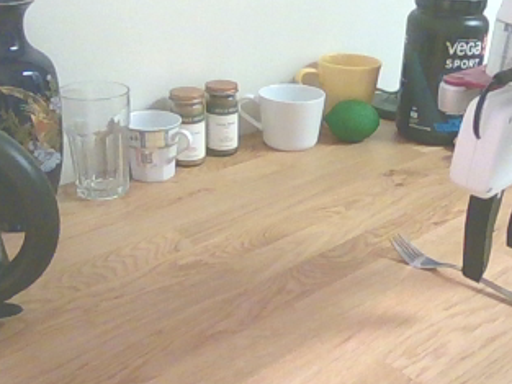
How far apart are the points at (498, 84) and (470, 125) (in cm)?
3.6
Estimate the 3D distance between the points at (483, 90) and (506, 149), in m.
0.055
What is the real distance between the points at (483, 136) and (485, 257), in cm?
13.1
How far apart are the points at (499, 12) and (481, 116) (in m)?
0.104
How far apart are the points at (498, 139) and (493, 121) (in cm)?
1.4
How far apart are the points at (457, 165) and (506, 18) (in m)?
0.125
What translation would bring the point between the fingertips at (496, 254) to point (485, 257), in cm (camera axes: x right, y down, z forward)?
-2.6, -0.2, -4.9
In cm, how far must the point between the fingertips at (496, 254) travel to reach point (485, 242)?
6.5
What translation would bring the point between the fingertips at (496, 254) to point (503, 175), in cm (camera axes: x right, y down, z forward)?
-2.8, -7.3, -10.5
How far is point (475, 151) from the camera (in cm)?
49.2
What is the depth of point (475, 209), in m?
0.552
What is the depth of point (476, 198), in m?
0.546
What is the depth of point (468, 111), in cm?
49.3
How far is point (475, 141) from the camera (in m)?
0.491
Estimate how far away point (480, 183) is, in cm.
49.6
